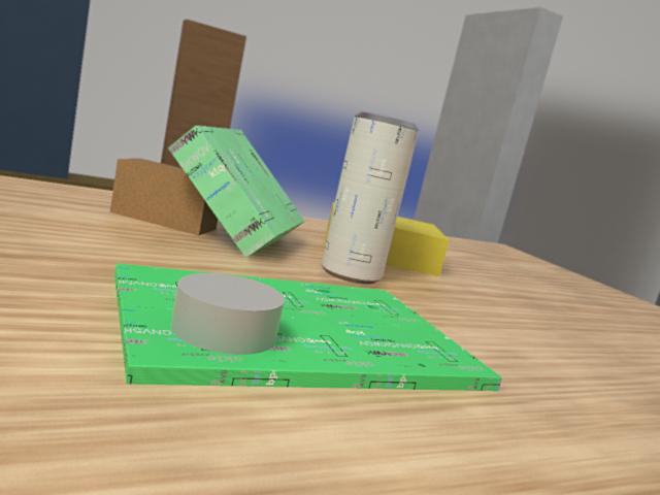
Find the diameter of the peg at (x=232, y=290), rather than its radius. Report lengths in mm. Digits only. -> 53
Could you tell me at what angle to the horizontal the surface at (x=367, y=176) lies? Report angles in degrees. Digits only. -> 90
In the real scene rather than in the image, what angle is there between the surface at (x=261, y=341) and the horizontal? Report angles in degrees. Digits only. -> 90
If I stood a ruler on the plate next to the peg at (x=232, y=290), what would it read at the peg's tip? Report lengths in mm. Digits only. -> 22
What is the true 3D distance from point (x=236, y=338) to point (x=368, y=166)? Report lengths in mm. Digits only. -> 223
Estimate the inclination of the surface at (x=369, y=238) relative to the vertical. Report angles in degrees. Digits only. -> 0
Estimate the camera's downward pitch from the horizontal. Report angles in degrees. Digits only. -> 12
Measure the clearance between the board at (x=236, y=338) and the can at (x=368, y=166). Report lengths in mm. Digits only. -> 34
